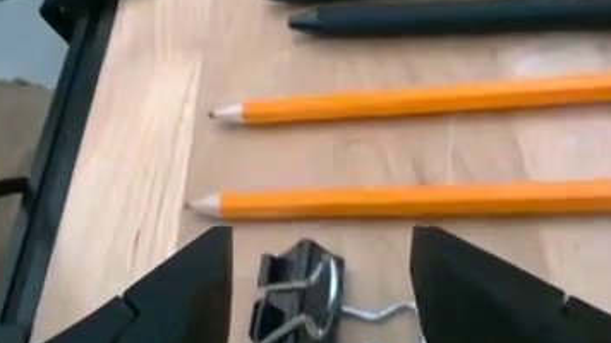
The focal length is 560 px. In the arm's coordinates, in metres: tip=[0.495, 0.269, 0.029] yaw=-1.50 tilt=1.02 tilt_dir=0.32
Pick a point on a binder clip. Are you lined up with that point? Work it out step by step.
Binder clip: at (299, 319)
Where the gripper would land, going straight down: (359, 301)
Offset right in the picture ~ -0.011 m
Offset up in the picture ~ -0.007 m
Picture right, in the arm's axes = (cos(yaw), sin(yaw)) = (cos(-1.50), sin(-1.50)) = (0.071, -0.997)
Picture up, in the arm's axes = (-sin(yaw), cos(yaw)) = (0.997, 0.071)
Move = offset right * picture right + offset up * picture up = -0.011 * (0.071, -0.997) + (-0.007) * (0.997, 0.071) = (-0.008, 0.010) m
Goal = tip + move = (0.495, 0.269) + (-0.008, 0.010) = (0.487, 0.279) m
Length of the move = sqrt((-0.008)**2 + 0.010**2) = 0.013 m
Lined up (within 0.02 m)? 0.013 < 0.02, so yes
